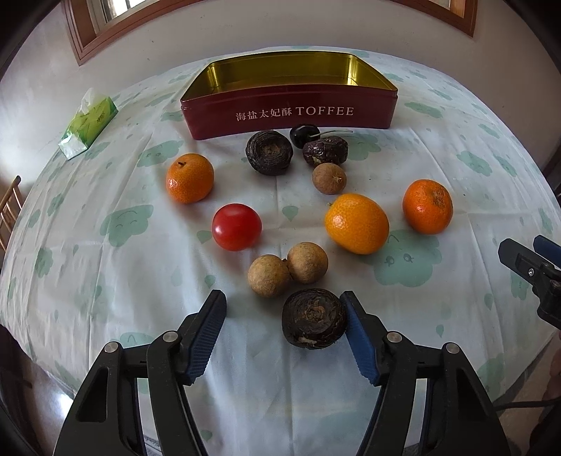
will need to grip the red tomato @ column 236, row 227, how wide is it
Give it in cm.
The breadth of the red tomato @ column 236, row 227 is about 3.1 cm.

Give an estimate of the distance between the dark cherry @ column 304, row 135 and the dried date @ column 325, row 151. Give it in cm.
The dark cherry @ column 304, row 135 and the dried date @ column 325, row 151 sit about 3.5 cm from each other.

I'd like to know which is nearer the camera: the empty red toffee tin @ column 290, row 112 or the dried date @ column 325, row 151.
In the comparison between the empty red toffee tin @ column 290, row 112 and the dried date @ column 325, row 151, the closer to the camera is the dried date.

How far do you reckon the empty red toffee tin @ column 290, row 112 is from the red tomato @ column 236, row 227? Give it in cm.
The distance of the empty red toffee tin @ column 290, row 112 from the red tomato @ column 236, row 227 is about 13.9 cm.

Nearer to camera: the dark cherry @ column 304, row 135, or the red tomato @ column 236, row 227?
Comparing how far the dark cherry @ column 304, row 135 and the red tomato @ column 236, row 227 are from the camera, the nearer is the red tomato.

